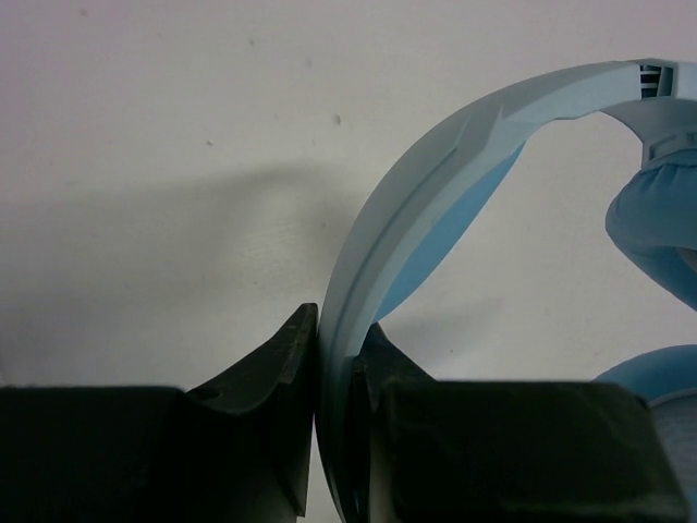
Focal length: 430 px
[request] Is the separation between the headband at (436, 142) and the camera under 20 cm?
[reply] yep
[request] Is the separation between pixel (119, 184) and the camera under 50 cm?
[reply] yep
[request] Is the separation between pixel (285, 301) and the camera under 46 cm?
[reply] yep
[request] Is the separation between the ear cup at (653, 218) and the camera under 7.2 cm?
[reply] nope
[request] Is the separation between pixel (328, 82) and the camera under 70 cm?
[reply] yep
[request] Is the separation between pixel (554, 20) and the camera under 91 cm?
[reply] yep
